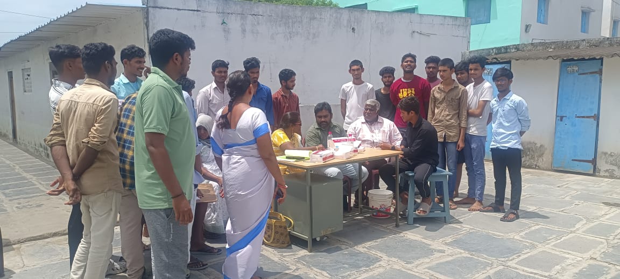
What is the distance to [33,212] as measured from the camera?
5.59 meters

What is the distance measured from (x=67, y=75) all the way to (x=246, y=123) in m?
1.53

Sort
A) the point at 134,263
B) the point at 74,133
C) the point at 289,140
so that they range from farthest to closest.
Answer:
the point at 289,140 > the point at 134,263 > the point at 74,133

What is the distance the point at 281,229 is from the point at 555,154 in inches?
259

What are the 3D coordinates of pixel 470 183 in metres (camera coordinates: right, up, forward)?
(2.16, -0.59, 5.80)

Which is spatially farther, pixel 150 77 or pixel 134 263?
pixel 134 263

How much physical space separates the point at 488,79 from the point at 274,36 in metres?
4.86

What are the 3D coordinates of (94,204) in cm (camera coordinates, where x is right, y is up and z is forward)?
(-140, -42, 281)

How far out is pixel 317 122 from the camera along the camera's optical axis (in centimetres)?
552

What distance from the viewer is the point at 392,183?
522cm

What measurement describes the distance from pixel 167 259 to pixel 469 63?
4.59m

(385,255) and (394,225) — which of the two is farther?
(394,225)

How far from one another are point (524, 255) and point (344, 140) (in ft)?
7.03

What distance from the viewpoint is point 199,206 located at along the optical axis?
3969mm

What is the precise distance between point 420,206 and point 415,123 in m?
1.00

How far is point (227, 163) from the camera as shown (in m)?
3.25

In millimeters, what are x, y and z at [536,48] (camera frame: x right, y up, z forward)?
(4384, 1762, 8336)

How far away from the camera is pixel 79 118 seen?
2758 mm

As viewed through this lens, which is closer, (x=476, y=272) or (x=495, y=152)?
(x=476, y=272)

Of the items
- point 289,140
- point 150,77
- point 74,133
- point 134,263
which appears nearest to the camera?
point 150,77

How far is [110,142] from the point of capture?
9.37 feet

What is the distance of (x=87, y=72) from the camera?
9.59 ft

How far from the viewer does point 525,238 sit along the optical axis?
447cm
